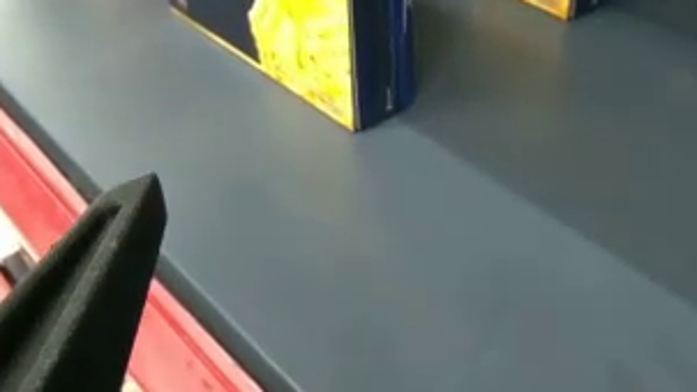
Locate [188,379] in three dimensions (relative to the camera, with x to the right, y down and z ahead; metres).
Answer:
(-0.058, 0.068, 0.283)

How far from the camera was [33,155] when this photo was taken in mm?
341

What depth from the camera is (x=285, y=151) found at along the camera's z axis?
1.129 ft

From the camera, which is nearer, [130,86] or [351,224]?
[351,224]

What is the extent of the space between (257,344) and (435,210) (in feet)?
0.31

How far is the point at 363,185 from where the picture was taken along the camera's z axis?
1.065 feet

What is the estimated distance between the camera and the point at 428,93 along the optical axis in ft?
1.23

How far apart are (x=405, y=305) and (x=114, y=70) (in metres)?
0.21

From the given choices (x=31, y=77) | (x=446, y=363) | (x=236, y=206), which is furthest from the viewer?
(x=31, y=77)

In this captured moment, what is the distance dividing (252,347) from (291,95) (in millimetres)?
150

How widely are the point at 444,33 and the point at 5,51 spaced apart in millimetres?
233

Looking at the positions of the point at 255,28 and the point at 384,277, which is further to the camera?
the point at 255,28

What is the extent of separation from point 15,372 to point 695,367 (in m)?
0.23

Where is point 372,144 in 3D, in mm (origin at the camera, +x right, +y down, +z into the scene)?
(12, -24, 346)

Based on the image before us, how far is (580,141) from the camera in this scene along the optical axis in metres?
0.34

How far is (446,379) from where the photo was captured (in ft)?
0.82

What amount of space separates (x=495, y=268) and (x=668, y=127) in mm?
125

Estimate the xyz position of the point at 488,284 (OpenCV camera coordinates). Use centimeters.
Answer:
(5.3, 3.3, 28.0)

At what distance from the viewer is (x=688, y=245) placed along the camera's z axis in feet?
0.94

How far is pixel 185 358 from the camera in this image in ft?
0.93

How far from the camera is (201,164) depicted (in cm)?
33.9

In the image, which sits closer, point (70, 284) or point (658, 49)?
point (70, 284)

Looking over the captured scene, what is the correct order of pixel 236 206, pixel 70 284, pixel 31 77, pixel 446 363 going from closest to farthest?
pixel 70 284
pixel 446 363
pixel 236 206
pixel 31 77
